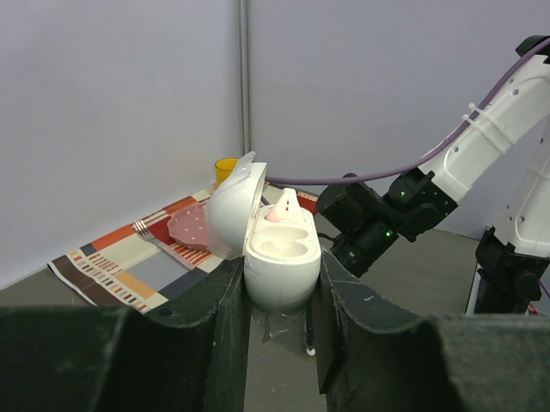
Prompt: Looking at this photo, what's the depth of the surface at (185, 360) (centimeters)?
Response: 5.2 centimeters

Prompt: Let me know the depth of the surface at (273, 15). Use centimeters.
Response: 89.3 centimeters

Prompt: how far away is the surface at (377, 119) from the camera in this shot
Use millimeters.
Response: 845 millimeters

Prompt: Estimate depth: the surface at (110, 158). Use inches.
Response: 29.2 inches

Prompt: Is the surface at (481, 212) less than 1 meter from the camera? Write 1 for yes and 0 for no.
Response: 1

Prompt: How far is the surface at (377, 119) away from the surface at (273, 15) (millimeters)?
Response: 398 millimeters

